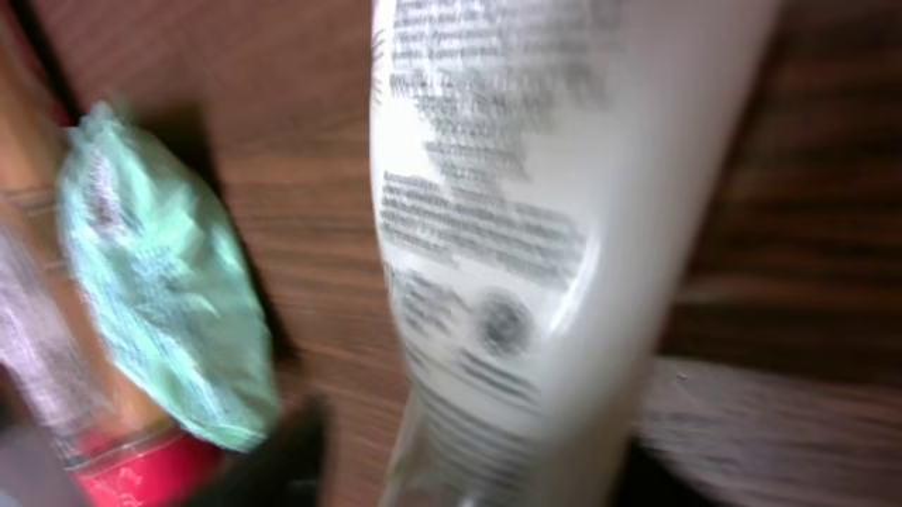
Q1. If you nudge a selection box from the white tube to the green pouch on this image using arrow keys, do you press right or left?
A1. left

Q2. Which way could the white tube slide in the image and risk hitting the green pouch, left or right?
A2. left

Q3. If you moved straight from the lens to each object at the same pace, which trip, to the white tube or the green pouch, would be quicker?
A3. the white tube

